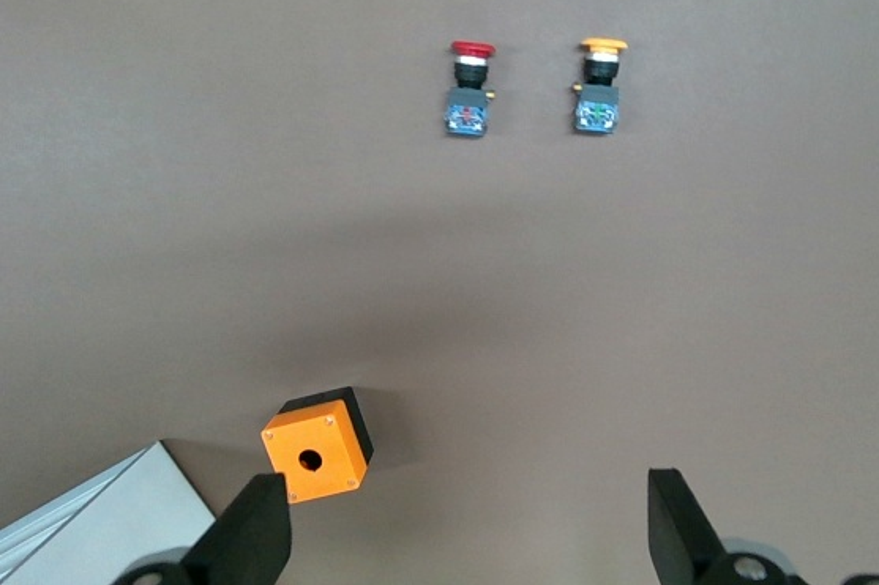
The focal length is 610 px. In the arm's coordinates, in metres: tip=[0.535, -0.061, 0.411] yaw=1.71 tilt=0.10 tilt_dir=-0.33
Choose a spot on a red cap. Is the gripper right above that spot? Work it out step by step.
Red cap: pixel (482, 51)
Where the gripper would land: (513, 231)
Offset right in the image ≈ -0.024 m
Offset up in the image ≈ 0.158 m
Image right, in the arm's axes = (cos(yaw), sin(yaw)) = (cos(1.71), sin(1.71)) = (-0.139, 0.990)
Image up, in the arm's axes = (-sin(yaw), cos(yaw)) = (-0.990, -0.139)
Move = offset right * image right + offset up * image up = -0.024 * (-0.139, 0.990) + 0.158 * (-0.990, -0.139) = (-0.153, -0.046) m
New position = tip + move = (0.535, -0.061) + (-0.153, -0.046) = (0.382, -0.107) m
Distance to move = sqrt((-0.153)^2 + (-0.046)^2) = 0.160 m
Lined up (within 0.02 m)? 0.160 >= 0.02, so no
